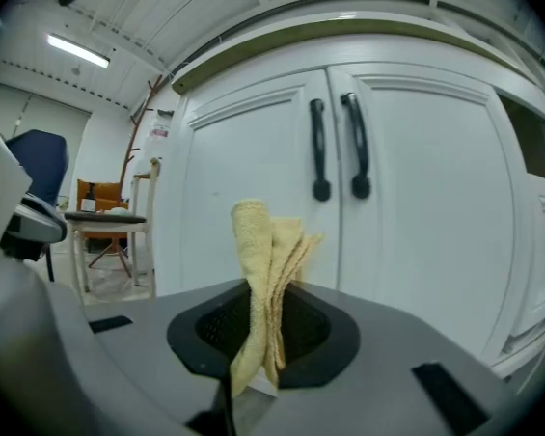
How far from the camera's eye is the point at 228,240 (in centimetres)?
19.0

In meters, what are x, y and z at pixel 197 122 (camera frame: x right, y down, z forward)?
(-0.142, -0.178, 0.224)

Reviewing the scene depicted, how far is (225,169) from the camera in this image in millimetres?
195

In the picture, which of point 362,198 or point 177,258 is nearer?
point 362,198

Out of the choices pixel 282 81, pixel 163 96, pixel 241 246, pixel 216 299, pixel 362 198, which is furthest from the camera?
pixel 163 96

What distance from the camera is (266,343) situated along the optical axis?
96mm

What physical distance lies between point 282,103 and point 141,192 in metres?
1.183

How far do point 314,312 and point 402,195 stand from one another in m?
0.133

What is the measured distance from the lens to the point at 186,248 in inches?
8.84

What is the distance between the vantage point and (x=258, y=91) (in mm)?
175

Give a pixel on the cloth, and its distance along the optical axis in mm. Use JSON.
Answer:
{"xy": [265, 277], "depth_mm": 95}

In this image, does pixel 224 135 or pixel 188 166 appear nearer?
pixel 224 135

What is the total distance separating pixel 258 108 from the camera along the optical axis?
0.180 m

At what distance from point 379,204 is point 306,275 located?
4.04 inches

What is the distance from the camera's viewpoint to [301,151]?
6.02 inches

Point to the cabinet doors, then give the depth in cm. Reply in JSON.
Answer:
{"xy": [406, 204], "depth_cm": 11.1}

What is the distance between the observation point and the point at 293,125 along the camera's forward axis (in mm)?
157

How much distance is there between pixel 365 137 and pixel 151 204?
2.335ft

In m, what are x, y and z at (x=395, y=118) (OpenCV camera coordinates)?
(0.137, -0.108, 0.111)
